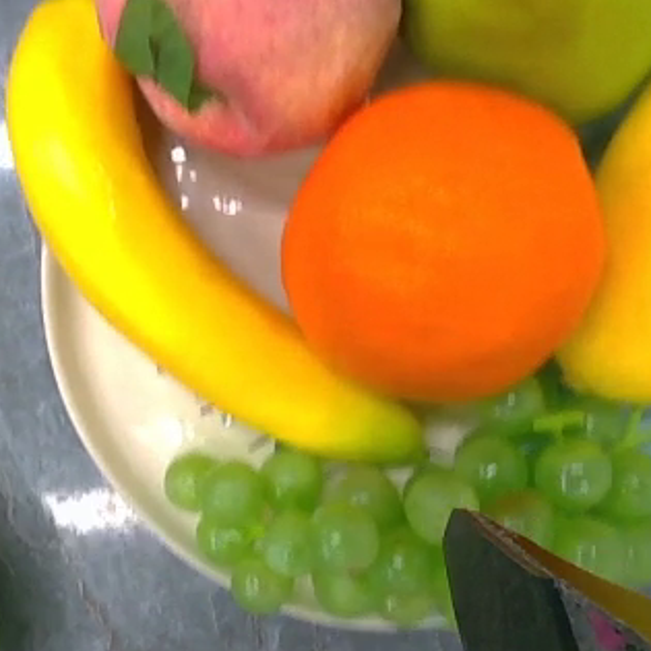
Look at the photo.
Which edge of the photo, left or right, is the green apple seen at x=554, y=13 nearer to?
Answer: right
In this photo, which edge of the orange seen at x=445, y=230 faces toward the banana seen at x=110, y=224: right or left?
Answer: left
Does moving the banana to the image centre require increasing its x-coordinate?
Answer: yes
Is the list [the green apple, the orange seen at x=445, y=230] already sorted by image x from largest to smallest, with x growing rightward?
Answer: yes
If you crop this photo from the top edge downward, is the green apple the last of the two to be cut away, compared with the banana?
Answer: no
With y measured upward from the image's bottom edge, is the y of the orange seen at x=445, y=230 greater than the y of the green apple?
Answer: no
